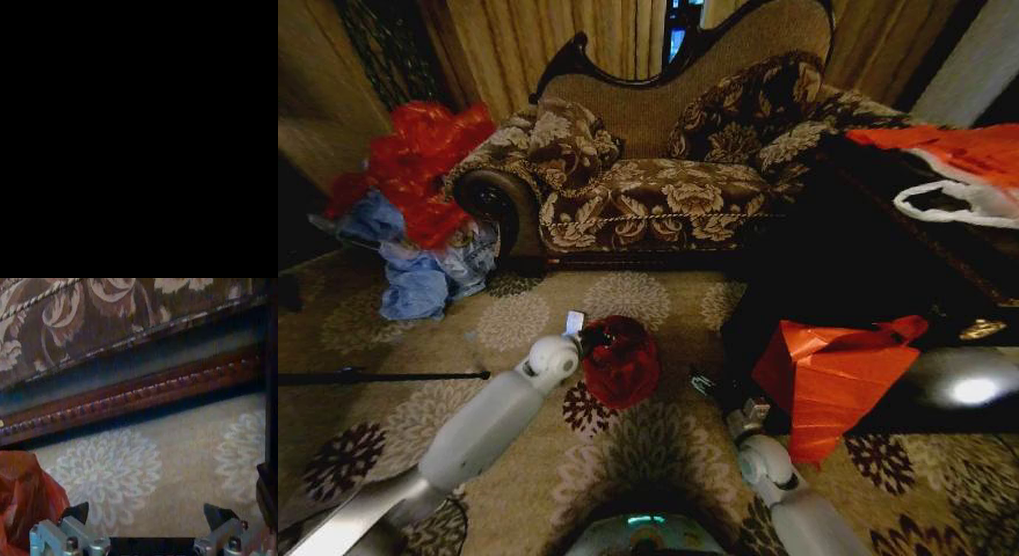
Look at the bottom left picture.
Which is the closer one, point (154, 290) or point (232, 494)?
point (232, 494)

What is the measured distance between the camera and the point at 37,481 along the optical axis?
0.349 m

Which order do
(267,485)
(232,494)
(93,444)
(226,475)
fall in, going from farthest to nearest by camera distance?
1. (93,444)
2. (226,475)
3. (232,494)
4. (267,485)

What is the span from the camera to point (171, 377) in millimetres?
823

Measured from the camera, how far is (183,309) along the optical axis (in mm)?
665

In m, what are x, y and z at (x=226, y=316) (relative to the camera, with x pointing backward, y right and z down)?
(-0.684, 0.241, -0.208)

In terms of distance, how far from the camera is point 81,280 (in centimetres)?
67.7

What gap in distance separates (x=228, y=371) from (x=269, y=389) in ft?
1.202

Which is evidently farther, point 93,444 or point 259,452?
point 93,444

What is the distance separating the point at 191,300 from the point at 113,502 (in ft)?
1.527

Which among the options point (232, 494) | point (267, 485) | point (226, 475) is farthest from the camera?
point (226, 475)

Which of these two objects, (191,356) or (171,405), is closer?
(191,356)

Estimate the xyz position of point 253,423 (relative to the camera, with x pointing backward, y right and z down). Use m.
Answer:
(-0.772, 0.362, 0.016)

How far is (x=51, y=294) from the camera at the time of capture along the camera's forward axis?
69.4cm

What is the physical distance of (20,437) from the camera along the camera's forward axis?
920 mm

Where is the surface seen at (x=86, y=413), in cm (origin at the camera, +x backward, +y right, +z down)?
(-87.6, -19.2, -1.0)

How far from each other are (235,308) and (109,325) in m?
0.344

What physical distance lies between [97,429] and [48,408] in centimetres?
21.4

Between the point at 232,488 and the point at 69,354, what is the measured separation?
534mm

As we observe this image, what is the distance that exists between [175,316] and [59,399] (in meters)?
0.465

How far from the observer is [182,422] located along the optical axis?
34.91 inches

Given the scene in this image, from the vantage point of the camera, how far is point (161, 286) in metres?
0.659

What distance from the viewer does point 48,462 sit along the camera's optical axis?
3.036 ft
